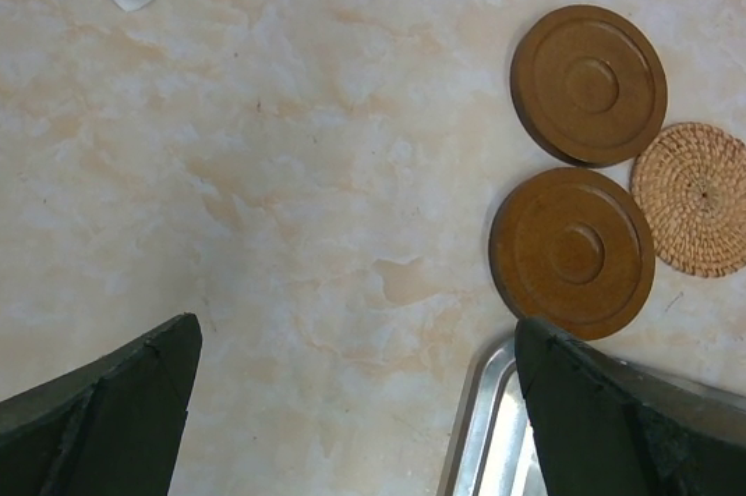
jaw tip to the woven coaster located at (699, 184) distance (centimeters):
32.8
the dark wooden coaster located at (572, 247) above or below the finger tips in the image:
above
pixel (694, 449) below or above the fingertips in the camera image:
below
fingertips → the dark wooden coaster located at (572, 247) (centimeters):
23.7
